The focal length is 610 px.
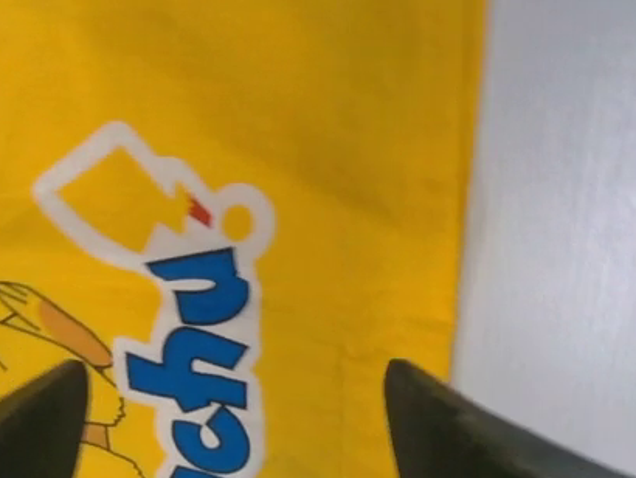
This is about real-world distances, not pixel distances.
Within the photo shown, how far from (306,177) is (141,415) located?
167 mm

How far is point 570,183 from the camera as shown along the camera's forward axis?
23.0 cm

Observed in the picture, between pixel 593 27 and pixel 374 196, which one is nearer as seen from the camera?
pixel 593 27

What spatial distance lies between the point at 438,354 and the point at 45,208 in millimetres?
197

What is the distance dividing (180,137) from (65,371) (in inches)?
5.93

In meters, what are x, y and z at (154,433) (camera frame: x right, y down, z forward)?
(-0.091, 0.108, 0.323)

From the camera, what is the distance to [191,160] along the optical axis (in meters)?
0.26

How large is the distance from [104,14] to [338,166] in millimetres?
115

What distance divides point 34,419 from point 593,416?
0.23m

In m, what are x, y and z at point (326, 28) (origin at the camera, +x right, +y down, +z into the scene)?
(0.002, -0.076, 0.230)

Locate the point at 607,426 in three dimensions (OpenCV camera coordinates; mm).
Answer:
(119, 78, 259)

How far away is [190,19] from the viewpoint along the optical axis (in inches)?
9.47

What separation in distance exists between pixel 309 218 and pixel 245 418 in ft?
0.38

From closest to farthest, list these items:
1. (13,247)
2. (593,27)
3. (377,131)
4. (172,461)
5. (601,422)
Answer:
(593,27) → (377,131) → (601,422) → (13,247) → (172,461)

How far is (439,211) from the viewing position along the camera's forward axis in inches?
9.58

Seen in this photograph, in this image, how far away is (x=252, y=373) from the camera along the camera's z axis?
0.957ft

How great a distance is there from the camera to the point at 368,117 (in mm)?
237

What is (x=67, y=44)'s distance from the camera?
0.26 meters

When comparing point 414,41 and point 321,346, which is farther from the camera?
point 321,346

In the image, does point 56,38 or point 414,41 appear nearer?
point 414,41

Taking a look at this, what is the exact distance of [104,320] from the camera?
0.994ft

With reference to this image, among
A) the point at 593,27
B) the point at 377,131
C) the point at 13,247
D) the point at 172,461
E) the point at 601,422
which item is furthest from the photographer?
the point at 172,461

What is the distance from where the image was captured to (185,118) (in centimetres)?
25.5
